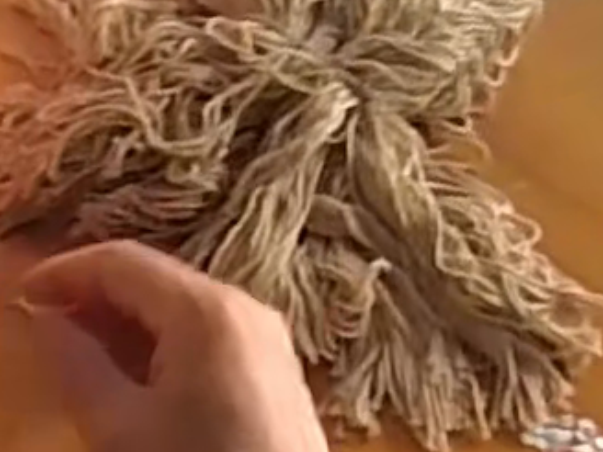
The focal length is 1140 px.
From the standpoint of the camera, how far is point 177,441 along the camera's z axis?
0.31 m

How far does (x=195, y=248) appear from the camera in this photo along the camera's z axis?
1.496 feet

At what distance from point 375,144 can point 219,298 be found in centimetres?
18.3

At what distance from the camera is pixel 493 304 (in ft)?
1.48

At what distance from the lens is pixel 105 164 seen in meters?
0.47

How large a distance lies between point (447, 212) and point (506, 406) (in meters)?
0.09

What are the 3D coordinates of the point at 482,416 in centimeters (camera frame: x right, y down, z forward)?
(6.9, 7.3, 43.9)

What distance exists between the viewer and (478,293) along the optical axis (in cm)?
45.4

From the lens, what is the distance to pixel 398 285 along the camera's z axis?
18.02 inches

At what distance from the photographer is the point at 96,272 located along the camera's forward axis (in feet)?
1.13

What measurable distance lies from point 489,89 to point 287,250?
0.16 meters

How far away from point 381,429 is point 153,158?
0.14m

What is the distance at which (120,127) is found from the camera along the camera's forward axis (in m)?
0.47

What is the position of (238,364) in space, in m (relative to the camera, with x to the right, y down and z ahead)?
(-0.018, 0.039, 0.316)

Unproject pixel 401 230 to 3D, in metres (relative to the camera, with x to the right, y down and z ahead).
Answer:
(0.041, 0.002, 0.468)

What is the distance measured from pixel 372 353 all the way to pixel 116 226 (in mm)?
117

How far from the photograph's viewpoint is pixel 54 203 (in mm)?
468
